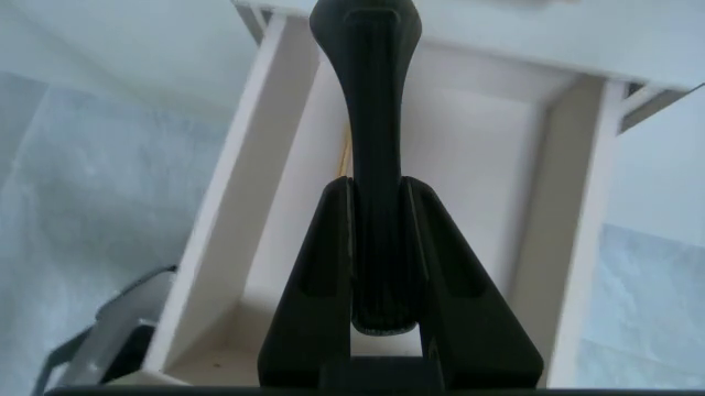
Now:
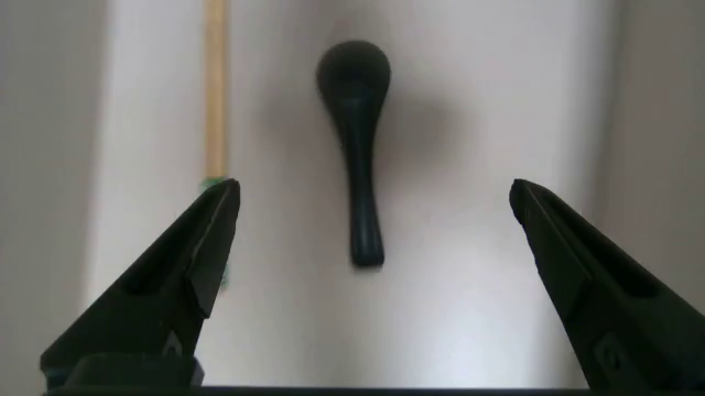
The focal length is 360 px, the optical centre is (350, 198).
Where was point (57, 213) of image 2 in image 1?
[264, 203]
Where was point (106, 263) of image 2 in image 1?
[271, 233]
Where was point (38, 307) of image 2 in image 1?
[247, 244]
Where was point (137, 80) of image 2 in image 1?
[307, 149]
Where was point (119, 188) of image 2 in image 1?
[286, 198]
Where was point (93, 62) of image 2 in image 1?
[291, 138]
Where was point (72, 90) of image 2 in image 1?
[282, 149]
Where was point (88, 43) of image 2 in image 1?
[292, 129]
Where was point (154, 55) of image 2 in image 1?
[318, 139]
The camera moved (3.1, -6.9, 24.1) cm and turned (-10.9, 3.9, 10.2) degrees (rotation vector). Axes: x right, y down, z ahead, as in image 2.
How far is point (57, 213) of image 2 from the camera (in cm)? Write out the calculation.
In image 1: (264, 203)
Lens distortion: small
Corrected for the turn = (264, 203) rotated by (10.9, -3.9, -10.2) degrees = (233, 152)
Disparity in x = 233 - 57 = 176 px
Pixels from centre = 233 - 350 = -117 px
Depth = (focal length * move right - pixels from centre * move ahead) / disparity = (360 * 3.1 - (-117) * 24.1) / 176 = (1116 - (-2819.7)) / 176 = 3935.7 / 176 = 22.4 cm
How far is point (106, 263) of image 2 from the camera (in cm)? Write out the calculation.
In image 1: (271, 233)
Lens distortion: small
Corrected for the turn = (271, 233) rotated by (10.9, -3.9, -10.2) degrees = (247, 181)
Disparity in x = 247 - 106 = 141 px
Pixels from centre = 247 - 350 = -103 px
Depth = (focal length * move right - pixels from centre * move ahead) / disparity = (360 * 3.1 - (-103) * 24.1) / 141 = (1116 - (-2482.3)) / 141 = 3598.3 / 141 = 25.5 cm
